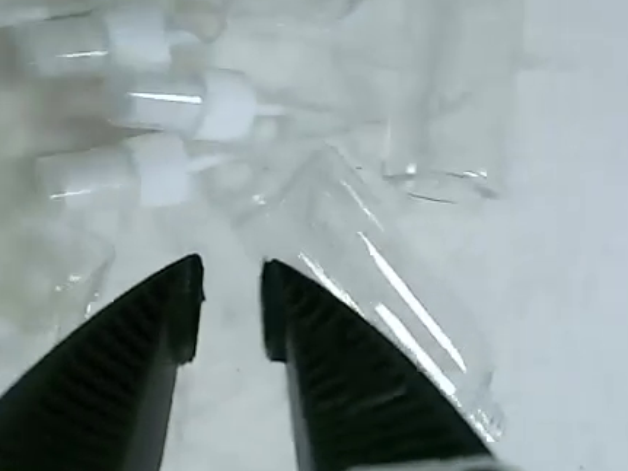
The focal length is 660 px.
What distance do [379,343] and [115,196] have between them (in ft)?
0.388

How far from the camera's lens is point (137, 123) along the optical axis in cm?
20.3

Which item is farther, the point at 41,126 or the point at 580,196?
the point at 580,196

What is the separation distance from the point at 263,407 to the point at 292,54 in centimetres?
12.1

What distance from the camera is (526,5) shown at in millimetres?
268

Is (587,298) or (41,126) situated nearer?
(41,126)

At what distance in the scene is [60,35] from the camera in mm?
194

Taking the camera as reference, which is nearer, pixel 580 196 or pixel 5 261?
pixel 5 261

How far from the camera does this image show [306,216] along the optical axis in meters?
0.230

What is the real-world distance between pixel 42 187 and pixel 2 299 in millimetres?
36

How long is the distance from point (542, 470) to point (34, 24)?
0.804 feet

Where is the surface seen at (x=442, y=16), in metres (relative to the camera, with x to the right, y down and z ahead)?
(0.049, -0.083, 0.252)

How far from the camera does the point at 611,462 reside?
0.281 m

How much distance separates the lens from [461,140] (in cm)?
25.4

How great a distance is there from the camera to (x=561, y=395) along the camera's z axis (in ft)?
0.890

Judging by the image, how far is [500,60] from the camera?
262mm

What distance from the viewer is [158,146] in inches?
8.01

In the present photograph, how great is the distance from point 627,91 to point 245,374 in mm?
200

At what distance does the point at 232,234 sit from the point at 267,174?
0.079 feet

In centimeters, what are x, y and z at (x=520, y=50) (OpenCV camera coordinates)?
(8.2, -7.4, 26.6)

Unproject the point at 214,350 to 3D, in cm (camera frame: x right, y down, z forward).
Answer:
(-3.3, 3.8, 21.8)
